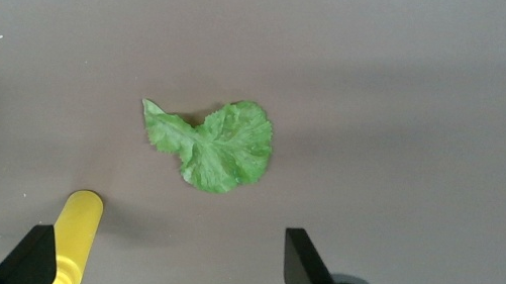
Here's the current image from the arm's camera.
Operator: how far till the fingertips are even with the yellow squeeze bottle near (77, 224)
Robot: Approximately 10.1 inches
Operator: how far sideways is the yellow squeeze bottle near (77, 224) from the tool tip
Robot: Left by 4.8 inches
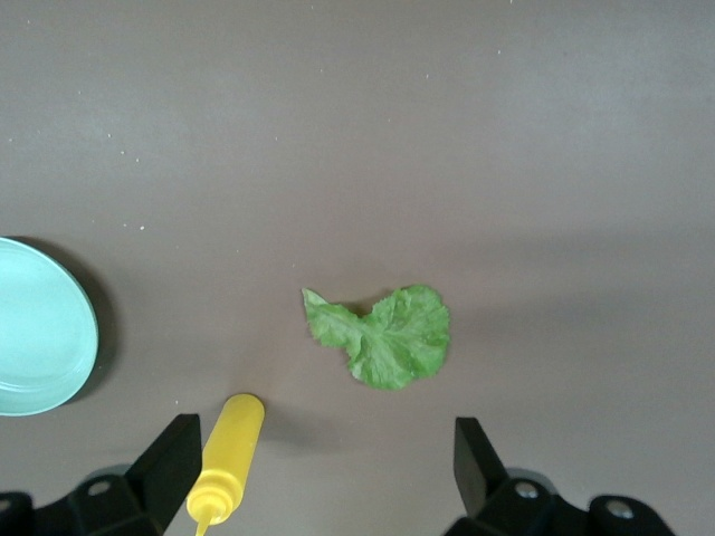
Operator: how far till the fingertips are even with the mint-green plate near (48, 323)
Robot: Approximately 11.9 inches
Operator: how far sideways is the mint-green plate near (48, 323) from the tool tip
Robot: Left by 12.8 inches
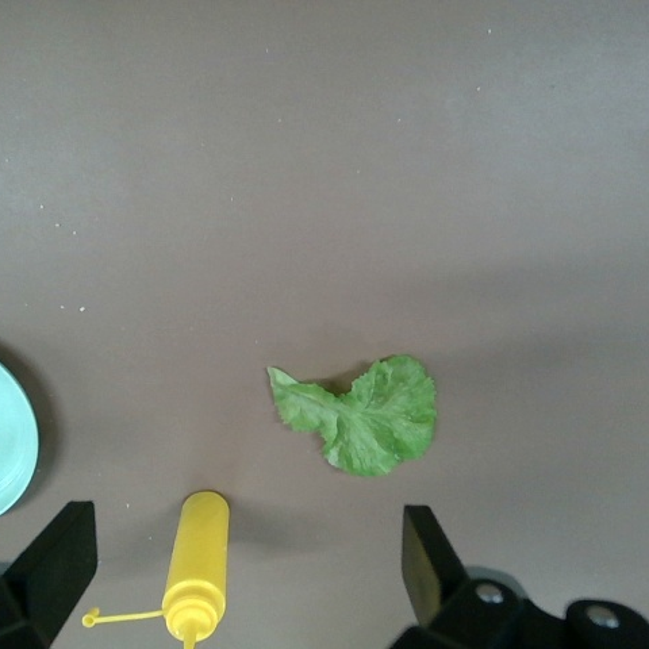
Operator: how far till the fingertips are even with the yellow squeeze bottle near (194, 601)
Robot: Approximately 8.0 inches
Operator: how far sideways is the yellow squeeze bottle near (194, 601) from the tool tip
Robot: Left by 2.3 inches
